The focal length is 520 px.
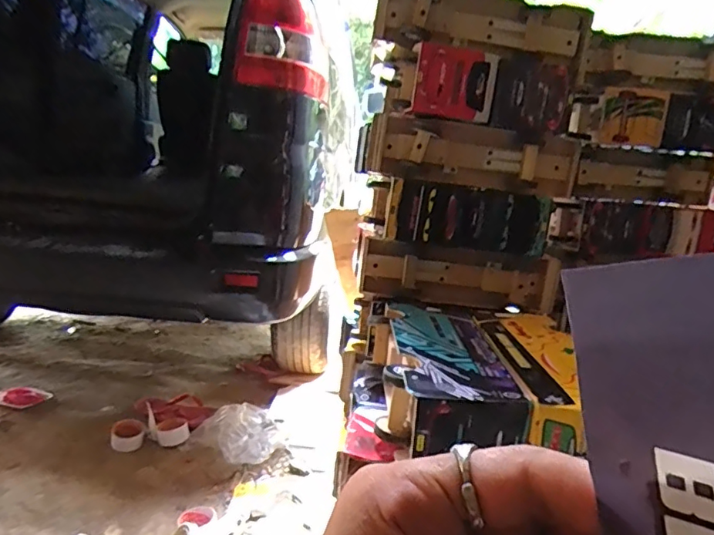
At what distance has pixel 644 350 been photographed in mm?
123

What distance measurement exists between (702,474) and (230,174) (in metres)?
1.531

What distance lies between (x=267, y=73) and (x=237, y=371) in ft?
3.649

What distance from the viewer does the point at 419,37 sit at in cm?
83.5

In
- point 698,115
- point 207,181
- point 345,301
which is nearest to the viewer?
point 698,115

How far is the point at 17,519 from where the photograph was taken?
108.8 centimetres

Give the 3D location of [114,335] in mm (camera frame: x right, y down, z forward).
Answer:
(-983, 277, 2113)

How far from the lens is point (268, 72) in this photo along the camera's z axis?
1.287 metres

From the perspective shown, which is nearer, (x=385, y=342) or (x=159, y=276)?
(x=385, y=342)

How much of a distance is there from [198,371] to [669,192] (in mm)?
1608

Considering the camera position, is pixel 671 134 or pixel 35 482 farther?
pixel 35 482

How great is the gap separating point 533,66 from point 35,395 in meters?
1.523

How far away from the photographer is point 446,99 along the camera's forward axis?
82.1 cm

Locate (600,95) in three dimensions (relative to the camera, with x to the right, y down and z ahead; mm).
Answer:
(463, -326, 991)

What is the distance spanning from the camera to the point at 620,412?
0.126 meters

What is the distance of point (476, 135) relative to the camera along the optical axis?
2.829ft

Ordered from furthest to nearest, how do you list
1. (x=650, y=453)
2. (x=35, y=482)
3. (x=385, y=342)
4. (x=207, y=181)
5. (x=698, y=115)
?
1. (x=207, y=181)
2. (x=35, y=482)
3. (x=698, y=115)
4. (x=385, y=342)
5. (x=650, y=453)

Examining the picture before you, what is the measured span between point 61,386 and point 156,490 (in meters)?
0.569

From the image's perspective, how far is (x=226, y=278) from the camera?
1.279 meters

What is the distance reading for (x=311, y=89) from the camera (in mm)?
1364

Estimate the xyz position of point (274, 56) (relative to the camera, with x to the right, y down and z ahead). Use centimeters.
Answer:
(-20.2, -51.8, 128.1)

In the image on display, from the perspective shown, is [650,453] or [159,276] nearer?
[650,453]

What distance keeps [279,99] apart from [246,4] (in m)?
0.231
